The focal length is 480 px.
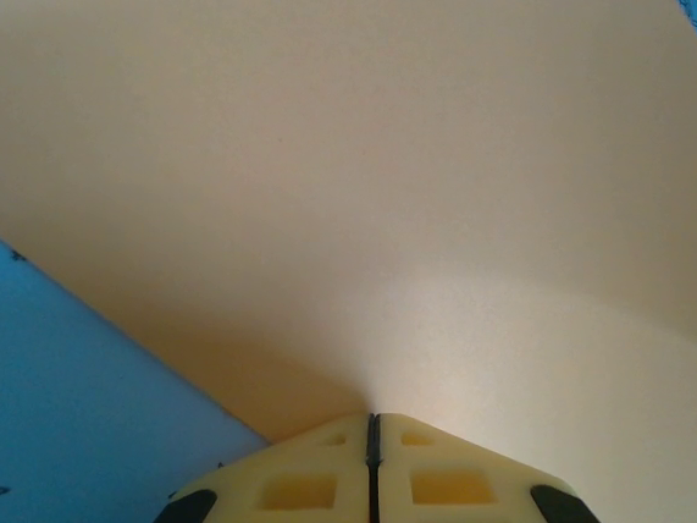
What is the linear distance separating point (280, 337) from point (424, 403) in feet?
0.125

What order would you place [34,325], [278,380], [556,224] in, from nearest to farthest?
[34,325] < [278,380] < [556,224]

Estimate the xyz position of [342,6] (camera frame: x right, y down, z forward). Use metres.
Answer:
(-0.001, -0.041, 0.076)

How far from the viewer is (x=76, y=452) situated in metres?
0.065

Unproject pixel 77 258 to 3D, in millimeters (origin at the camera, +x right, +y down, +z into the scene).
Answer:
(-35, 0, 61)

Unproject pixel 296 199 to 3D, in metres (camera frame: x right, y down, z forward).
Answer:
(-0.008, -0.010, 0.076)

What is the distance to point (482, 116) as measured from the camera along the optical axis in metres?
0.098

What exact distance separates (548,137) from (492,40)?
0.028 m

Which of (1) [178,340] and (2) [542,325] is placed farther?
(2) [542,325]

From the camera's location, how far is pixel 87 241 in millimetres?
61

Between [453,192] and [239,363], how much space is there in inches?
2.07

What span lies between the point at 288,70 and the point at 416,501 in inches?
2.66

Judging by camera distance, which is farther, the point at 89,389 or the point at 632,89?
the point at 632,89

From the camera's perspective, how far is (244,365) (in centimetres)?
7.7

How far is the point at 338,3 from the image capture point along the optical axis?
76 millimetres

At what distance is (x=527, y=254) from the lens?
11.1 cm

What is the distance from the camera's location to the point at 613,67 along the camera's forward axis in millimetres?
121

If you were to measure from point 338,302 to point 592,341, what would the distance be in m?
0.085

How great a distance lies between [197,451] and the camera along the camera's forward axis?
75 mm

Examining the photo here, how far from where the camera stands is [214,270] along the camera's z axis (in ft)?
0.234

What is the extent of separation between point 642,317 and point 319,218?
11.4cm

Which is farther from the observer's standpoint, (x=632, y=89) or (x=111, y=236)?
(x=632, y=89)

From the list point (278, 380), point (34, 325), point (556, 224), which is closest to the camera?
point (34, 325)
